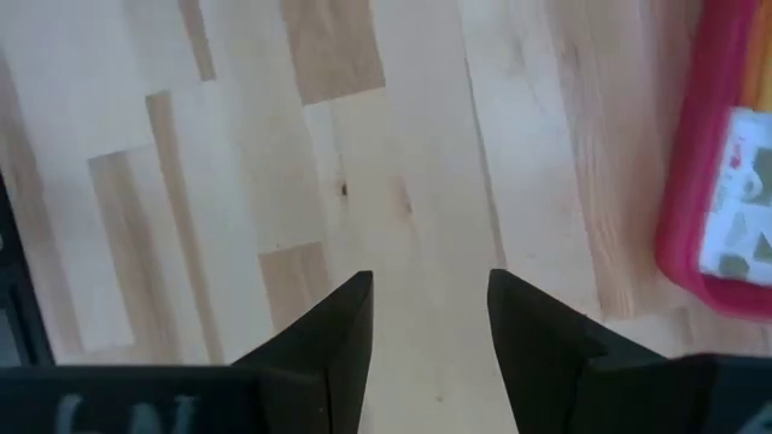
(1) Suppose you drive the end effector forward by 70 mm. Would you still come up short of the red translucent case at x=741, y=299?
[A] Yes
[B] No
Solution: B
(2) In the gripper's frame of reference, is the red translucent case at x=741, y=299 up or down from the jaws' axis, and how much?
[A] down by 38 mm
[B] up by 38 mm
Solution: A
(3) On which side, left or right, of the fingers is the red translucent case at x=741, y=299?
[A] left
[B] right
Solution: B
